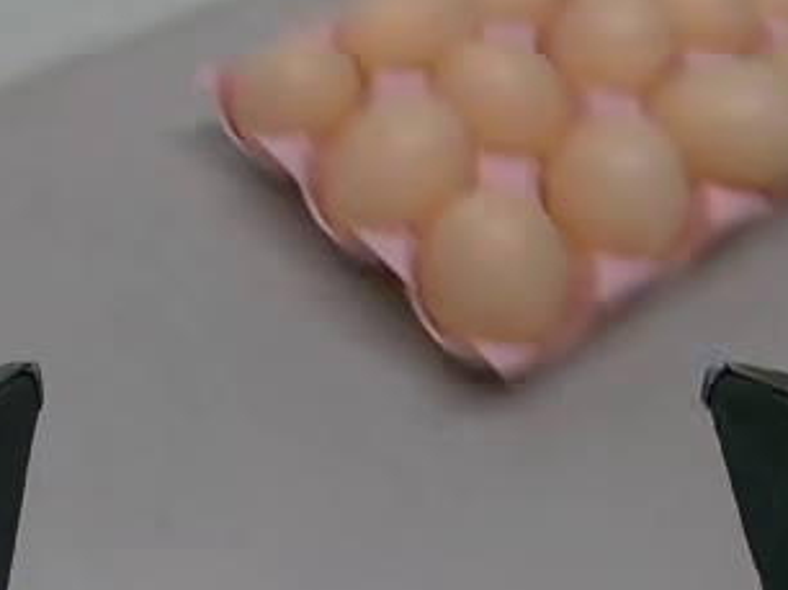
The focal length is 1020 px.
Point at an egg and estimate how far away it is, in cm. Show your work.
Position in the image: (493, 264)
Edge pixels: (418, 266), (567, 266)
Apparent size = 567 - 418 = 149 px
Real size ~ 3.8 cm
Distance = focal length * real size / apparent size = 1020 * 3.8 / 149 = 26.0 cm
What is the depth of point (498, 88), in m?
0.276
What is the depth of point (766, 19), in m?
0.320
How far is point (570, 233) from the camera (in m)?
0.268
